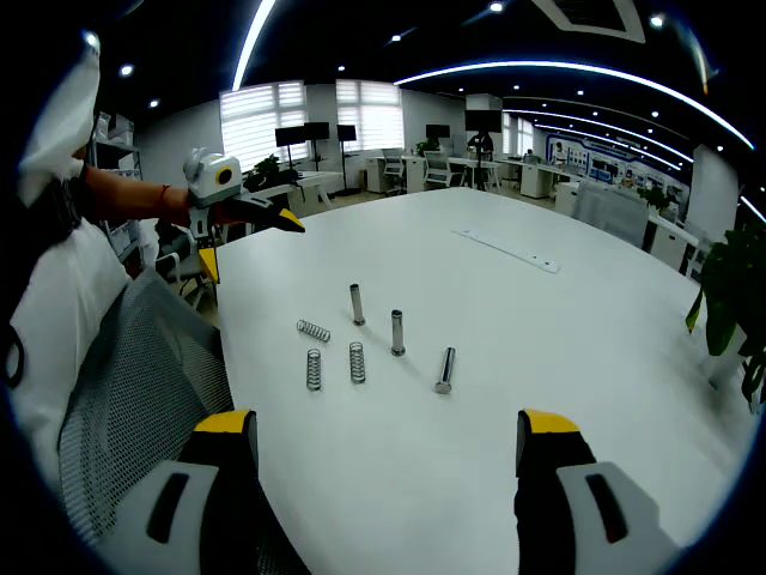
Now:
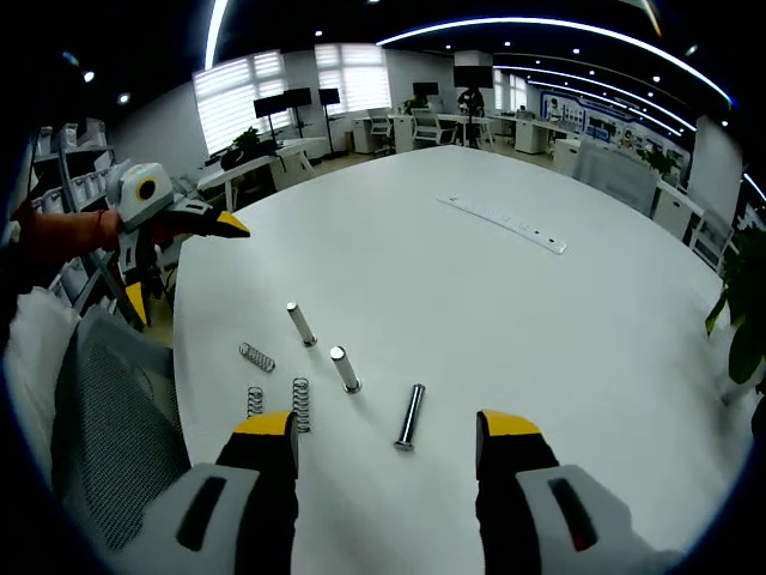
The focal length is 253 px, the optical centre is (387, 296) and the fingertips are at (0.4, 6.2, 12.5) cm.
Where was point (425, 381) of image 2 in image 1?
[455, 347]
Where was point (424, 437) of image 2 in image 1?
[457, 385]
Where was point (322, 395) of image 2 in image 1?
[373, 358]
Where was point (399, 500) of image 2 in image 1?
[439, 428]
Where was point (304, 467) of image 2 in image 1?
[360, 408]
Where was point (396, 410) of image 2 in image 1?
[434, 366]
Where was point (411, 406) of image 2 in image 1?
[446, 362]
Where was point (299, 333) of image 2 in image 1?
[353, 312]
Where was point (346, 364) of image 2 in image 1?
[400, 327]
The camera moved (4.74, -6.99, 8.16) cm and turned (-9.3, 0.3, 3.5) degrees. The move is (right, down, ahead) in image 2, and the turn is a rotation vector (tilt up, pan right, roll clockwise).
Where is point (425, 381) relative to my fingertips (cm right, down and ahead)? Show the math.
In image 1: (455, 347)
Lens distortion: small
With the camera's turn undone = (455, 347) rotated by (9.3, -0.3, -3.5) degrees = (454, 301)
Shift in y = 301 − 381 = -80 px
Pixels from centre = 301 − 296 = 5 px
Depth = (focal length × move down − pixels from centre × move ahead) / shift = (253 × (-6.99) − 5 × 8.16) / (-80) = (-1768.47 − 40.8) / (-80) = -1809.27 / (-80) = 22.6 cm
Right of the camera ≈ 3.6 cm
Down from the camera ≈ 8.0 cm
From the fingertips = (right, down, depth) − fingertips = (3.6, 8.0, 22.6) − (0.4, 6.2, 12.5) = (3.2, 1.8, 10.1) cm
Between the fingers? no
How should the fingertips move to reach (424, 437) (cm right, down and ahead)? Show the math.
In image 1: (457, 385)
Lens distortion: too large to triangulate
Estimated depth ≈ 18.7 cm
Right of the camera ≈ 3.1 cm
Down from the camera ≈ 11.8 cm
From the fingertips = (right, down, depth) − fingertips = (3.1, 11.8, 18.7) − (0.4, 6.2, 12.5) = (2.7, 5.6, 6.2) cm
Between the fingers? no
